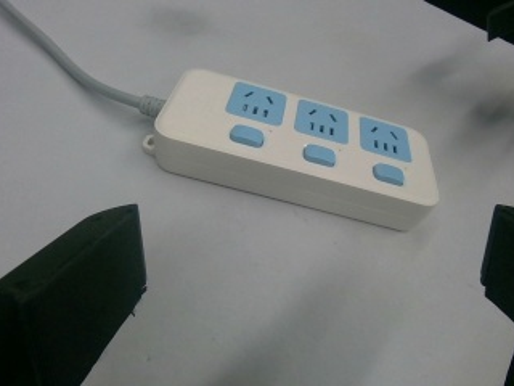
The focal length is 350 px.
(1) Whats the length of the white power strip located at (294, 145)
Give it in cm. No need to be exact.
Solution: I make the white power strip located at (294, 145) about 16 cm.
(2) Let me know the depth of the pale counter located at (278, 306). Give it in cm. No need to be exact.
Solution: 17 cm.
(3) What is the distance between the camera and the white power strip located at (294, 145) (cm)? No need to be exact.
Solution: Its depth is about 20 cm.
